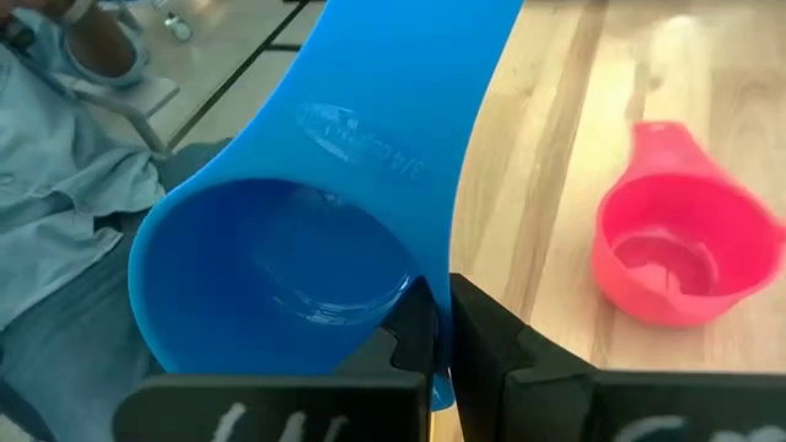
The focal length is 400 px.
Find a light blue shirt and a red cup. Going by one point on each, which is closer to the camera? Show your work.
Light blue shirt: at (77, 176), depth ≈ 67.3 cm
Red cup: at (689, 244), depth ≈ 25.2 cm
Comparison: 25.2 < 67.3
Closer: red cup
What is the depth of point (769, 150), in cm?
28.1
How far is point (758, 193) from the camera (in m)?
0.265
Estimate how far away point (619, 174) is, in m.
0.300
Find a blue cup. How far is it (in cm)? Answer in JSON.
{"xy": [285, 246], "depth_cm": 14.0}
